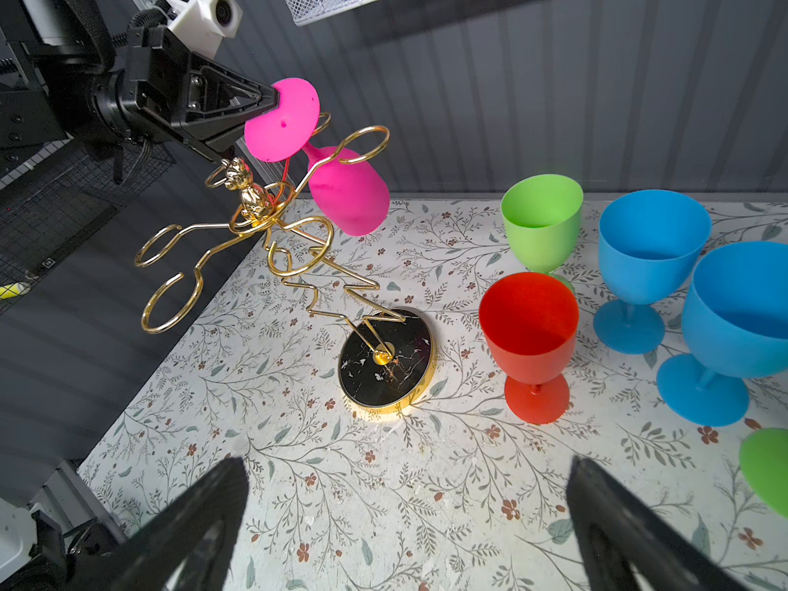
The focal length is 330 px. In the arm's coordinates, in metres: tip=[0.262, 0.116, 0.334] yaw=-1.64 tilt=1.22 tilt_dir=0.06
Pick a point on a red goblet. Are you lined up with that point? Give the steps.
Red goblet: pixel (528, 312)
Going straight down, the gripper lands at: (512, 567)
Gap right in the image ≈ 0.067 m
Gap up in the image ≈ 0.182 m
Image right, in the arm's axes = (cos(yaw), sin(yaw)) = (cos(-1.64), sin(-1.64)) = (-0.069, -0.998)
Image up, in the arm's axes = (-sin(yaw), cos(yaw)) = (0.998, -0.069)
Move = gap right * image right + gap up * image up = 0.067 * (-0.069, -0.998) + 0.182 * (0.998, -0.069) = (0.177, -0.079) m
New position = tip + move = (0.262, 0.116) + (0.177, -0.079) = (0.439, 0.037) m
Distance to move = sqrt(0.177^2 + (-0.079)^2) = 0.194 m
Lined up (within 0.02 m)? 0.194 >= 0.02, so no
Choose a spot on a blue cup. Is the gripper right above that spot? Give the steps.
Blue cup: pixel (653, 224)
Going straight down, the gripper lands at: (512, 567)
Gap right in the image ≈ 0.203 m
Gap up in the image ≈ 0.238 m
Image right, in the arm's axes = (cos(yaw), sin(yaw)) = (cos(-1.64), sin(-1.64)) = (-0.069, -0.998)
Image up, in the arm's axes = (-sin(yaw), cos(yaw)) = (0.998, -0.069)
Move = gap right * image right + gap up * image up = 0.203 * (-0.069, -0.998) + 0.238 * (0.998, -0.069) = (0.224, -0.219) m
New position = tip + move = (0.262, 0.116) + (0.224, -0.219) = (0.486, -0.103) m
Distance to move = sqrt(0.224^2 + (-0.219)^2) = 0.313 m
Lined up (within 0.02 m)? 0.313 >= 0.02, so no
